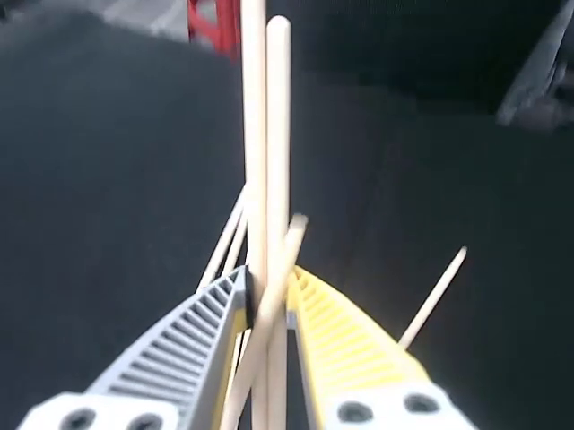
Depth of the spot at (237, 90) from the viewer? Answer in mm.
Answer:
The range from the camera to the spot at (237, 90) is 385 mm.
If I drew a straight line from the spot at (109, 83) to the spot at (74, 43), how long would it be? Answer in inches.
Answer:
The distance separating the spot at (109, 83) and the spot at (74, 43) is roughly 3.2 in.
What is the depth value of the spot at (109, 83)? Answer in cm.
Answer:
From where the picture was taken, the spot at (109, 83) is about 38.8 cm away.
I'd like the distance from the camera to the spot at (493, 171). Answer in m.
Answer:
From the lens, the spot at (493, 171) is about 0.333 m away.
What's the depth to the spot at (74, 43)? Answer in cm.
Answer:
In this image, the depth of the spot at (74, 43) is roughly 42.3 cm.
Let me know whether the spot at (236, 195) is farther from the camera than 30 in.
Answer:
No.
